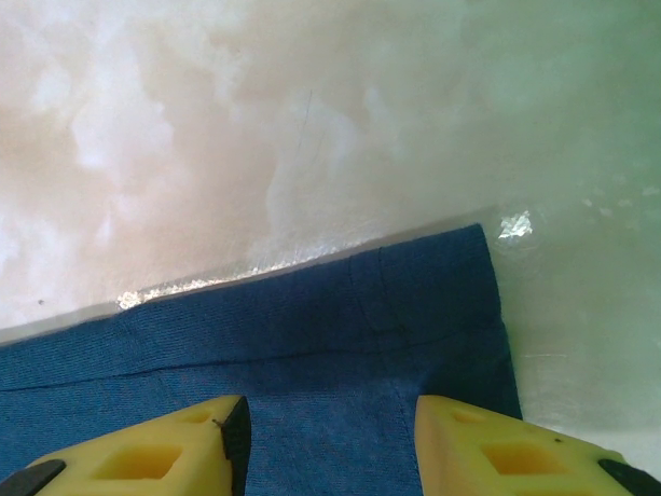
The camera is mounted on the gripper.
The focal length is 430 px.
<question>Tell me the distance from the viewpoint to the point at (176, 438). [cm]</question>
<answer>7.1 centimetres</answer>
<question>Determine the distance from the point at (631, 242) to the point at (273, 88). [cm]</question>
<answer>8.1 centimetres</answer>
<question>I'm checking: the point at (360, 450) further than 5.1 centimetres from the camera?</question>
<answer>Yes</answer>
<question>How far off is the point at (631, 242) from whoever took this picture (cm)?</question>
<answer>8.4 centimetres</answer>
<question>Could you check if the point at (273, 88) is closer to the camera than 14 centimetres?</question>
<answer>Yes</answer>
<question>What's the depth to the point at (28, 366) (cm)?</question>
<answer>11.8 centimetres</answer>
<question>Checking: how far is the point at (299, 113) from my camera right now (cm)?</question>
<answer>9.4 centimetres</answer>
